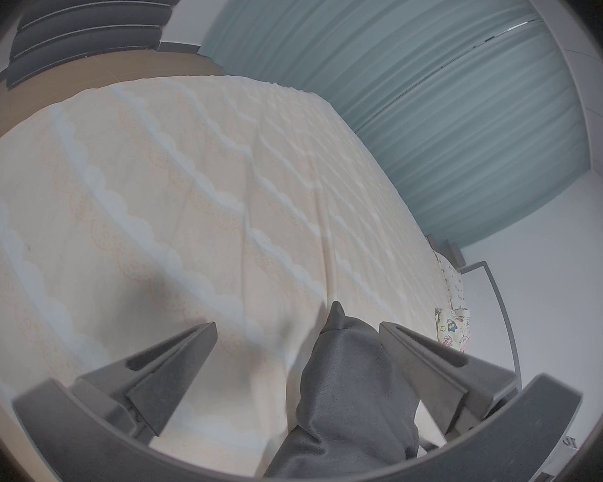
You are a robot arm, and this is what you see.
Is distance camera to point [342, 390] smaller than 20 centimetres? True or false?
true
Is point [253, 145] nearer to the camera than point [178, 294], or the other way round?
point [178, 294]
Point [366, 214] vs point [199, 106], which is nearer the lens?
point [199, 106]
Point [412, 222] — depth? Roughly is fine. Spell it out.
one hundred eight centimetres
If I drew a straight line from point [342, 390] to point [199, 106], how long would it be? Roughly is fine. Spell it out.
thirty-four centimetres
